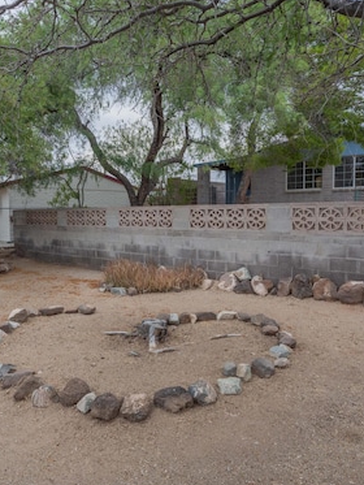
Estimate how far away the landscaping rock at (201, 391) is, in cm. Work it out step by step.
Edge pixels: (189, 392), (217, 392)
True size ≈ 20.6 cm
Size in pixels = 217 − 189 = 28 px
Focal length ≈ 400 px
Depth = focal length × true size ÷ size in pixels = 400 × 20.6 ÷ 28 = 294.3 cm
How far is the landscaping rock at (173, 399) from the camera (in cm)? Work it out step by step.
Edge pixels: (153, 399), (193, 399)
True size ≈ 30.0 cm
Size in pixels = 193 − 153 = 40 px
Depth = focal length × true size ÷ size in pixels = 400 × 30.0 ÷ 40 = 300.0 cm
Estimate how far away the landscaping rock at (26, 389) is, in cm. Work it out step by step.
Edge pixels: (13, 399), (38, 376)
True size ≈ 27.6 cm
Size in pixels = √((38 − 13)² + (399 − 376)²) = 34 px
Depth = focal length × true size ÷ size in pixels = 400 × 27.6 ÷ 34 = 324.7 cm
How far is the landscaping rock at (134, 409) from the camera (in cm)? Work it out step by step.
Edge pixels: (120, 408), (152, 408)
True size ≈ 23.0 cm
Size in pixels = 152 − 120 = 32 px
Depth = focal length × true size ÷ size in pixels = 400 × 23.0 ÷ 32 = 287.5 cm
